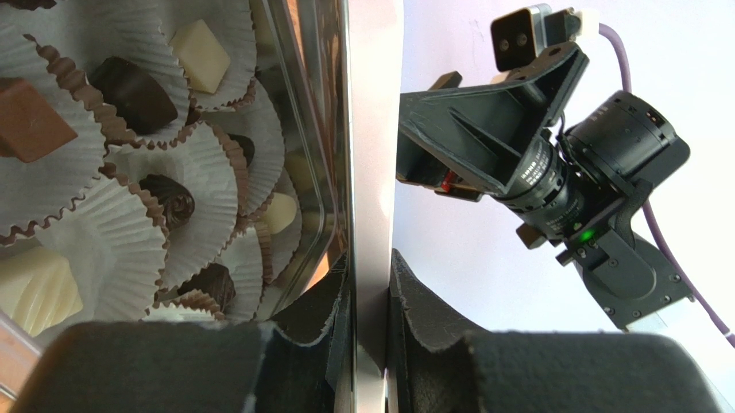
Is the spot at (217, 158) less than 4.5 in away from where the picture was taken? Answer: no
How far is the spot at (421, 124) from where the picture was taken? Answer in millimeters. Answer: 199 mm
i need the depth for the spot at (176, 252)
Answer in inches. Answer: 7.2 in
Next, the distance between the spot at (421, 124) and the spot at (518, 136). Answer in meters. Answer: 0.062 m
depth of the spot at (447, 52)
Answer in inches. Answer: 23.2 in
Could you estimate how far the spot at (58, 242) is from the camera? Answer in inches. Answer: 5.9 in
